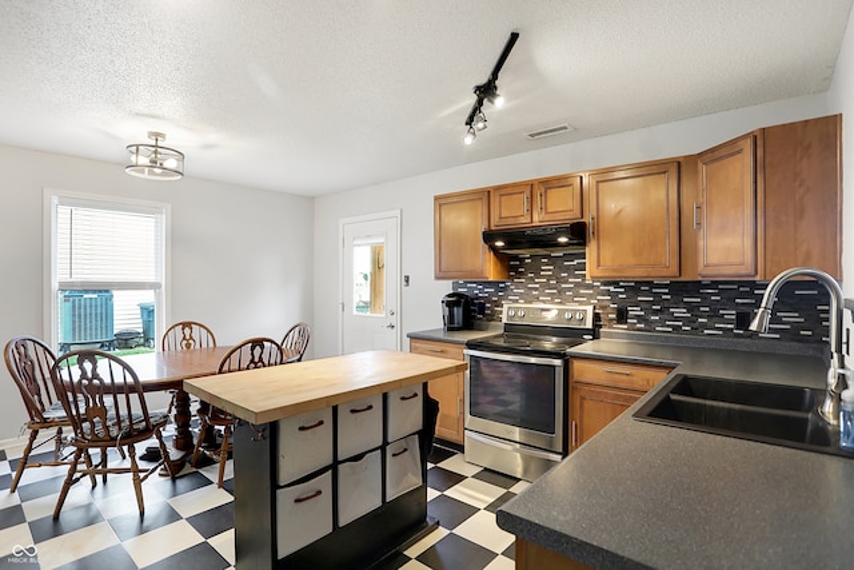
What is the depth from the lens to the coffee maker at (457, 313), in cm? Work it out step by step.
Edges: (457, 292), (457, 331)
Real size parallel to the image plane: about 32.8 cm
Size in the image = 331 - 292 = 39 px
Focal length: about 430 px
Distance = focal length * real size / size in the image = 430 * 32.8 / 39 = 361.6 cm
